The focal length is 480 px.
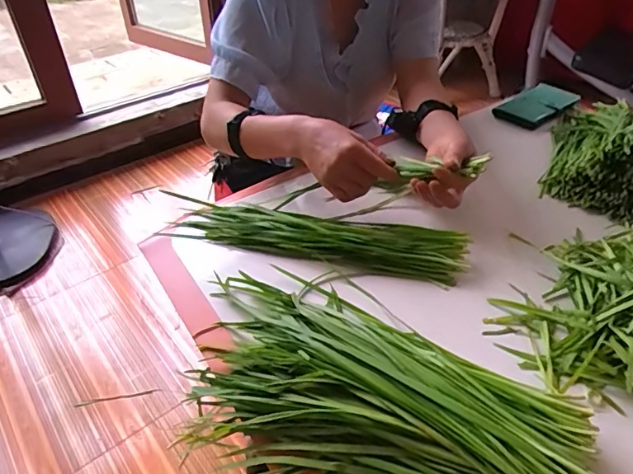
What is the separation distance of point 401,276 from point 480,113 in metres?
0.451

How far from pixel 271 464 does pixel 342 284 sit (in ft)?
0.691

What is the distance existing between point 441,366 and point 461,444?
0.217 ft

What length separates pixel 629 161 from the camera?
62.3 cm

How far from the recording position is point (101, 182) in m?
1.886

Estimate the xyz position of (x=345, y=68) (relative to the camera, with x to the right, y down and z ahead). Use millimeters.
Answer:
(51, -305, 870)

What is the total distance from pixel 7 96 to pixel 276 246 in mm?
2443

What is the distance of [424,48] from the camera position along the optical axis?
0.900 metres

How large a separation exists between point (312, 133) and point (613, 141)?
385mm

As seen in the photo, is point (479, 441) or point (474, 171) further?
point (474, 171)

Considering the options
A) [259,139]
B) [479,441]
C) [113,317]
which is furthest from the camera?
[113,317]

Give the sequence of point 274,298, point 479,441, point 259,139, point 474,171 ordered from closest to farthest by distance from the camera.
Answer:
point 479,441 → point 274,298 → point 474,171 → point 259,139

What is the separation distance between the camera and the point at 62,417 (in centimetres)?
119.6

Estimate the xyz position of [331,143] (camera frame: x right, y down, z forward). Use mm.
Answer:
(18, -113, 585)

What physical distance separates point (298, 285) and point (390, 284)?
0.103 meters

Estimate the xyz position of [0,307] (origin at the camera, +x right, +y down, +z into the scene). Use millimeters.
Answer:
(-967, 215, 1442)

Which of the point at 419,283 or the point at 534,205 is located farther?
the point at 534,205

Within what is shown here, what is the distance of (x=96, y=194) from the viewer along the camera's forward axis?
182.2cm

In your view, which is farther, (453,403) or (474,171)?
(474,171)

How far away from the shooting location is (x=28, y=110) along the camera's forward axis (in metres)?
1.884

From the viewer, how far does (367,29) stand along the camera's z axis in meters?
0.893

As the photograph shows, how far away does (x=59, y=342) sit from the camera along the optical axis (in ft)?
4.418

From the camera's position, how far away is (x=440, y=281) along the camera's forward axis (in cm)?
54.3
